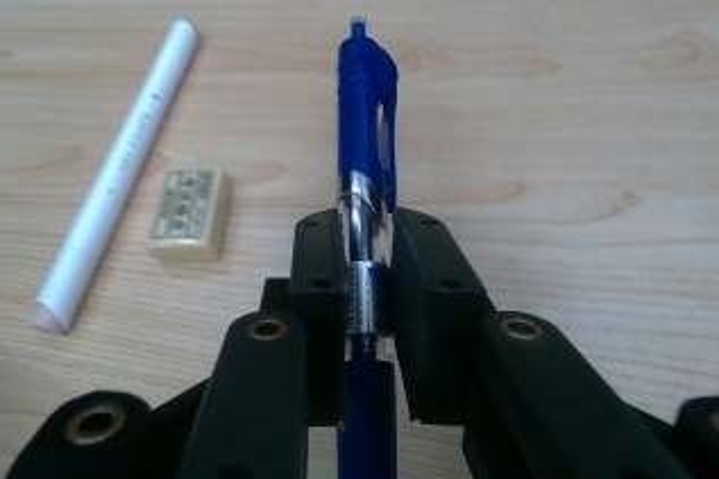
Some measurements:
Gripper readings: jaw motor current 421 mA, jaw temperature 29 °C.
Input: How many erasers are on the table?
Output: One
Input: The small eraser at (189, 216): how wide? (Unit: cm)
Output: 2.4
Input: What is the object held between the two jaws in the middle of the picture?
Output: A blue pen
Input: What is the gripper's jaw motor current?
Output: 421 mA
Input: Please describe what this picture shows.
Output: A black gripper holds a blue pen above a light wood-grain surface, with a white pen and a small cream-coloured eraser lying to the left.
